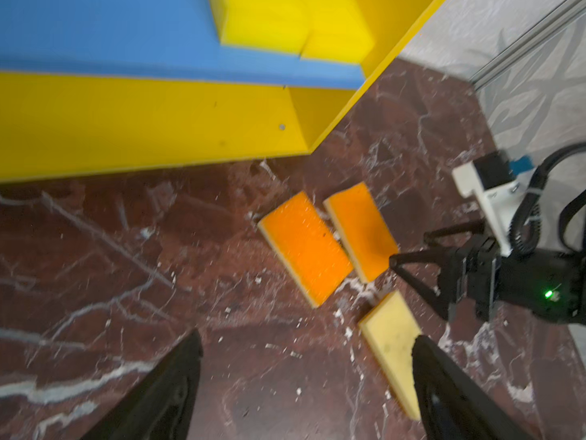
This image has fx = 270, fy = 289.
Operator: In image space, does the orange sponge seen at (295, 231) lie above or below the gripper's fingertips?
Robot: In the picture, the orange sponge seen at (295, 231) is above the gripper's fingertips.
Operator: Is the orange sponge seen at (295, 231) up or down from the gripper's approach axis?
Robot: To aim directly at the orange sponge seen at (295, 231), the end effector must shift, in its own frame, down.
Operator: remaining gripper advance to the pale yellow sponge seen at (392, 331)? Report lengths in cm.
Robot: Looks like 16.5 cm.
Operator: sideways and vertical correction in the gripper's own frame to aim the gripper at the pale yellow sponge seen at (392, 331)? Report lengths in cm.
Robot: To line the gripper up with the pale yellow sponge seen at (392, 331) in its own frame, it should move 10.8 cm to the right and 19.8 cm down.
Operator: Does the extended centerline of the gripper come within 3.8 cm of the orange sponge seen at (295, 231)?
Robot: No
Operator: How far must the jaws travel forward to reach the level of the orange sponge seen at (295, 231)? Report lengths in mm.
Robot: The orange sponge seen at (295, 231) is 210 mm ahead.
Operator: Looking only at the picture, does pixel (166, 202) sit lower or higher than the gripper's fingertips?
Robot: In the picture, pixel (166, 202) appears higher than the gripper's fingertips.
